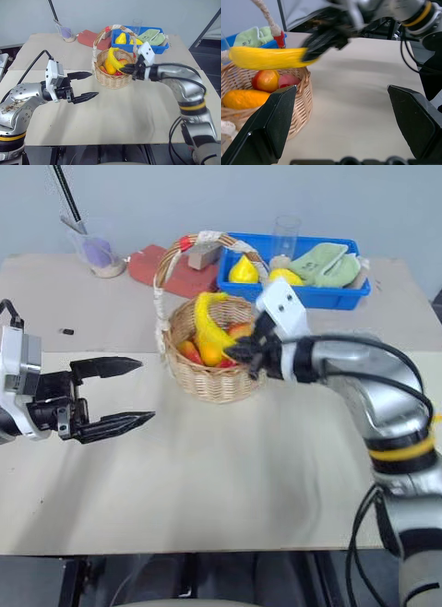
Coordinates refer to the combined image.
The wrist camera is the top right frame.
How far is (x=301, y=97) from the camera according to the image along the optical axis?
0.243m

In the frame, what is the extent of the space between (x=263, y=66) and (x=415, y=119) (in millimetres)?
192

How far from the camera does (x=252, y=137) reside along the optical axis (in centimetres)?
5.7

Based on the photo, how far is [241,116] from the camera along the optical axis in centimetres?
19.1

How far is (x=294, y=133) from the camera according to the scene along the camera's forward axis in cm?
26.9

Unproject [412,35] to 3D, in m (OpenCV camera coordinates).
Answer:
(0.174, -0.102, 0.288)

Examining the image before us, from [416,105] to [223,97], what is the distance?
352 millimetres

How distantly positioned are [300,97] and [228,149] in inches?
7.40

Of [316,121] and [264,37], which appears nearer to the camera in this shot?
[316,121]

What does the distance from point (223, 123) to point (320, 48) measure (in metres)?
0.170

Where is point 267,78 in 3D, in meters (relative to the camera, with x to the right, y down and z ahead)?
(-0.148, -0.010, 0.314)

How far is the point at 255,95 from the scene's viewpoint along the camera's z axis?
28.0 centimetres

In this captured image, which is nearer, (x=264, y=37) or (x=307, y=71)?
(x=307, y=71)

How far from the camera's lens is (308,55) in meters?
0.195

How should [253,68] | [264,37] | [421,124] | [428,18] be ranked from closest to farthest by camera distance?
[421,124]
[253,68]
[428,18]
[264,37]

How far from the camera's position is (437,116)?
0.062 m

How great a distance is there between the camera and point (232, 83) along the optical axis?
0.310 metres
